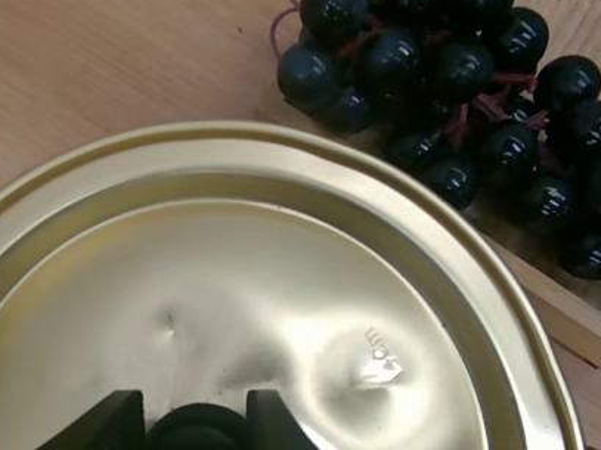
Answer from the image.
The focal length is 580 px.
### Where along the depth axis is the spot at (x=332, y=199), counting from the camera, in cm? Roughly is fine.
about 14 centimetres

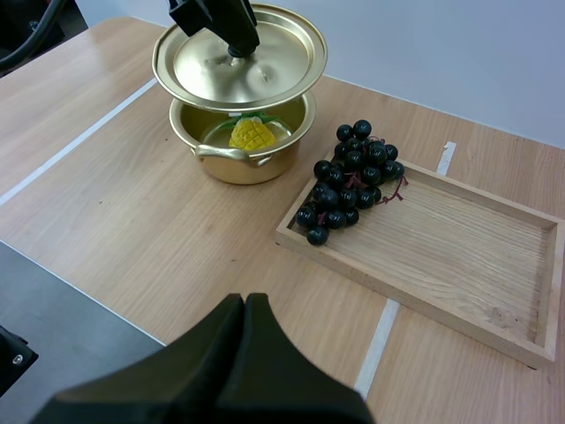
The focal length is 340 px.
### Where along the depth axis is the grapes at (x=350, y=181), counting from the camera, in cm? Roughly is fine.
about 37 centimetres

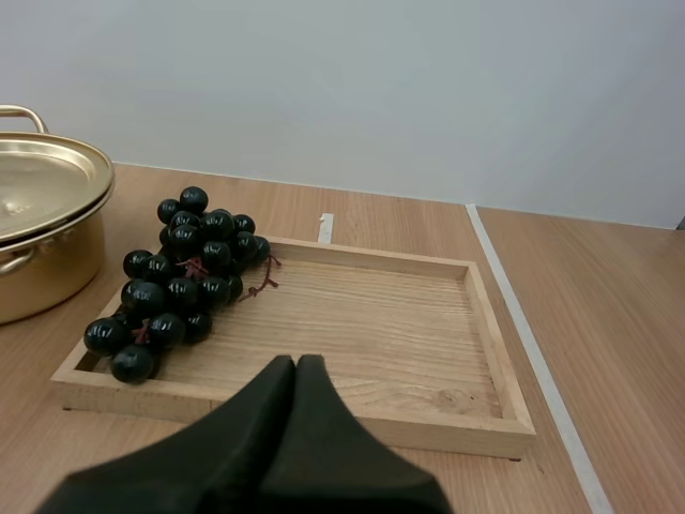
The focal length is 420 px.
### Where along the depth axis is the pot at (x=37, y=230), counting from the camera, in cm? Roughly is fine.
about 24 centimetres

